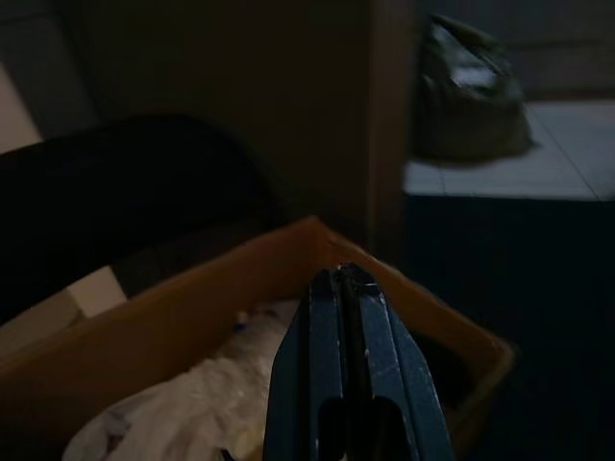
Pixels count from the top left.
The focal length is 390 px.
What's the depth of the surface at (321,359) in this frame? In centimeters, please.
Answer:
It's about 7cm away.
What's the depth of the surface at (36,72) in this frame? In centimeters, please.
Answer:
It's about 52cm away.
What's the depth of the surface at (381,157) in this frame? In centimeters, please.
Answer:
It's about 60cm away.
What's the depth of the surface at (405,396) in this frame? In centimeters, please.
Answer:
It's about 7cm away.
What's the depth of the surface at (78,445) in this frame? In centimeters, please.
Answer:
It's about 40cm away.
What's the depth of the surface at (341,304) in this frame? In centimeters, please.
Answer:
It's about 9cm away.
